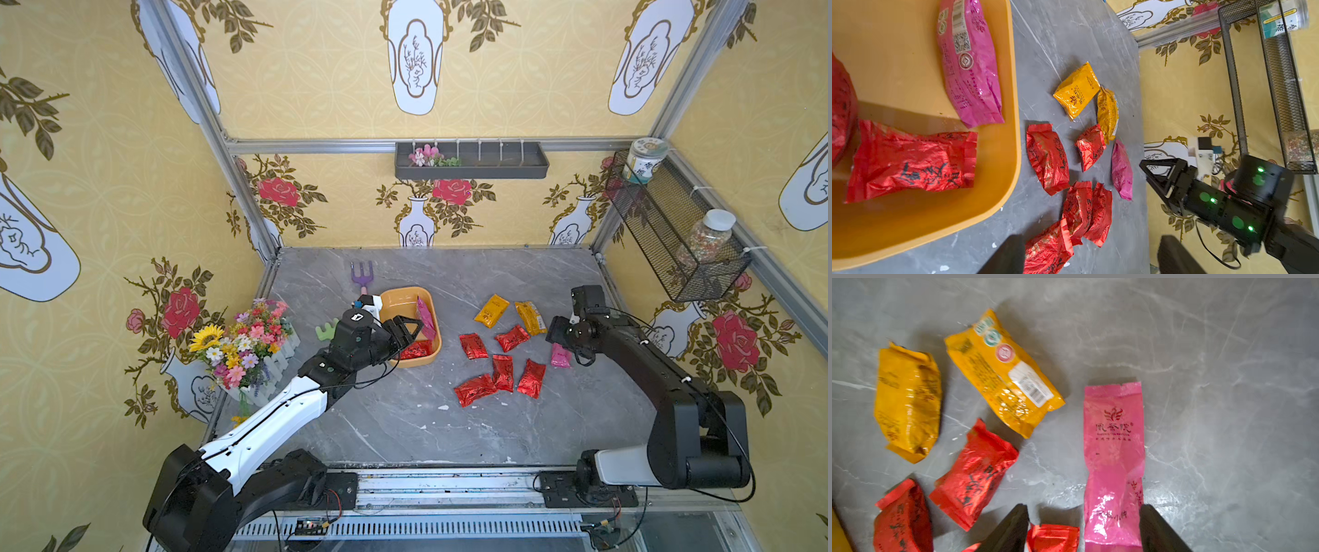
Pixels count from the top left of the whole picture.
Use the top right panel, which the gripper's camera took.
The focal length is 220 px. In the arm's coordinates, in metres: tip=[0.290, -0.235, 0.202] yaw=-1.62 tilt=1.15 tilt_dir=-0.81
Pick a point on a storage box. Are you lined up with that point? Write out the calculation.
Storage box: pixel (1008, 148)
Going straight down, the gripper lands at: (925, 219)
Gap right in the picture ≈ 0.065 m
Gap up in the picture ≈ 0.059 m
Picture right, in the arm's axes = (cos(yaw), sin(yaw)) = (cos(-1.62), sin(-1.62)) = (-0.049, -0.999)
Picture up, in the arm's axes = (-sin(yaw), cos(yaw)) = (0.999, -0.049)
Move = gap right * picture right + gap up * picture up = 0.065 * (-0.049, -0.999) + 0.059 * (0.999, -0.049) = (0.056, -0.068) m
Target = tip + move = (0.290, -0.235) + (0.056, -0.068) = (0.346, -0.303) m
Length of the move = sqrt(0.056^2 + (-0.068)^2) = 0.088 m
Lined up (within 0.02 m)? 0.088 >= 0.02, so no
